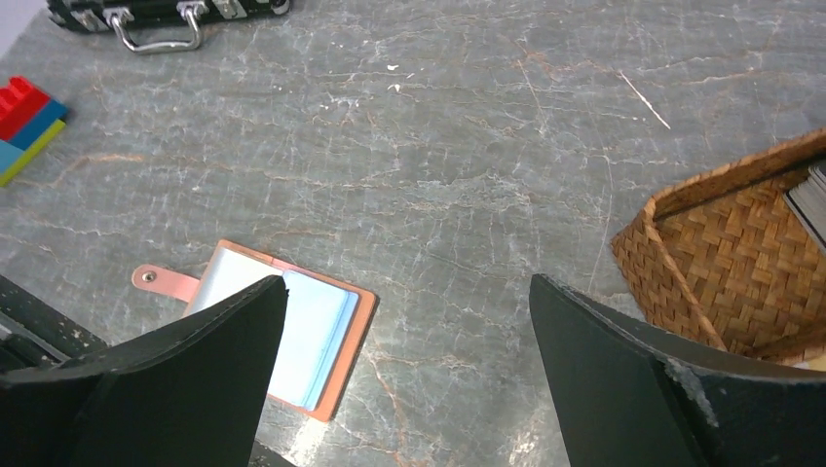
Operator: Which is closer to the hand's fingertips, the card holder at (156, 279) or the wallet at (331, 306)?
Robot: the wallet
